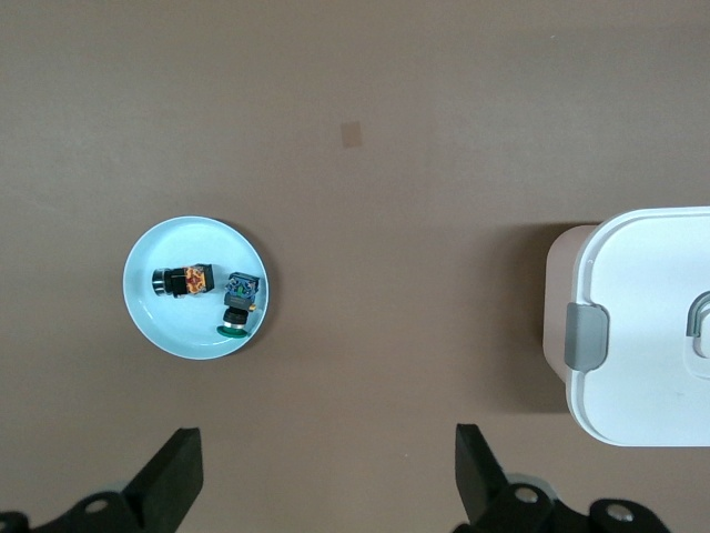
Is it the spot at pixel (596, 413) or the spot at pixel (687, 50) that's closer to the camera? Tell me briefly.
The spot at pixel (596, 413) is closer to the camera.

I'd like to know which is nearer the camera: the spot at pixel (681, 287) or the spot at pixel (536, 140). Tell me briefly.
The spot at pixel (681, 287), by the look of it.

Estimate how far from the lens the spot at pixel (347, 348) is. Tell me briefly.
Its depth is about 572 millimetres.

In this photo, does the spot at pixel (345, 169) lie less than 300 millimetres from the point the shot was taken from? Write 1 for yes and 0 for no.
0

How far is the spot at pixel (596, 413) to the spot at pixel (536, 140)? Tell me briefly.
About 319 millimetres, straight-line.

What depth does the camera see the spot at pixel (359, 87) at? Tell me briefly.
That's 519 millimetres.

